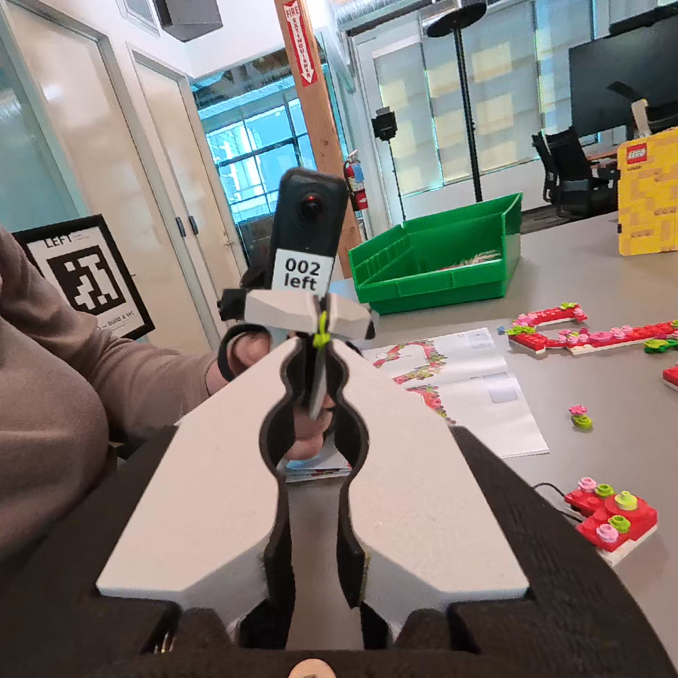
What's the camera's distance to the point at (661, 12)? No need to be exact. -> 532 centimetres
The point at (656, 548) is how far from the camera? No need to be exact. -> 19 centimetres
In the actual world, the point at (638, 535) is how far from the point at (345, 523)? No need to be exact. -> 18 centimetres
